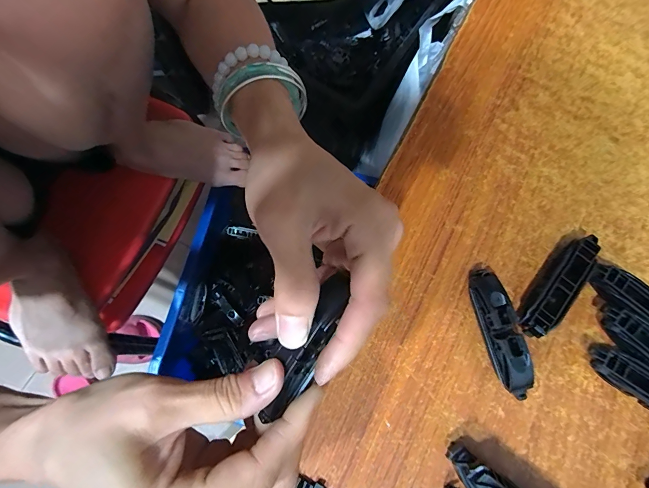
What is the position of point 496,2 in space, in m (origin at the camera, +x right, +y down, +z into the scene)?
(0.149, -0.208, 0.294)

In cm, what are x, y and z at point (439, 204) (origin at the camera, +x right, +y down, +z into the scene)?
(8.5, -2.9, 25.1)

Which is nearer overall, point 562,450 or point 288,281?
point 288,281

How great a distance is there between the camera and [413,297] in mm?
234

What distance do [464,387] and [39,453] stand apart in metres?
0.22

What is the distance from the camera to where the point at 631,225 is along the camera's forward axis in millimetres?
251

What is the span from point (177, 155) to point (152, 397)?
0.36 meters

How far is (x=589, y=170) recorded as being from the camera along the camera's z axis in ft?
0.85

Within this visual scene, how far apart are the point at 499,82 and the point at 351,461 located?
0.983 feet

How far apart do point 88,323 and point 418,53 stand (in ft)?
2.23

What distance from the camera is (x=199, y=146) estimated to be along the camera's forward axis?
0.45 meters

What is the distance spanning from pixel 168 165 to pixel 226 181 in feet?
0.25

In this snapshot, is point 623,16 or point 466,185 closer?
point 466,185

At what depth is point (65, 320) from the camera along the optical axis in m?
0.38

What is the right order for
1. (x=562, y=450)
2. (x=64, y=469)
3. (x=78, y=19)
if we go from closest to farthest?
(x=64, y=469), (x=78, y=19), (x=562, y=450)

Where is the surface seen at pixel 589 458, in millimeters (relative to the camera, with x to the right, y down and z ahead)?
(164, 133, 211)

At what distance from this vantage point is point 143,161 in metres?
0.41

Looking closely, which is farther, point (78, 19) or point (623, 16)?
point (623, 16)

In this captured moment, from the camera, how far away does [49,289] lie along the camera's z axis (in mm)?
374

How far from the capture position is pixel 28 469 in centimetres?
14.2

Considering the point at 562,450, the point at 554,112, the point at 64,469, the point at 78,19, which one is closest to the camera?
the point at 64,469

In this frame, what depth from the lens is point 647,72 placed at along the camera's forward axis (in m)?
0.28

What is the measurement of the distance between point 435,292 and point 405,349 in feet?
0.14
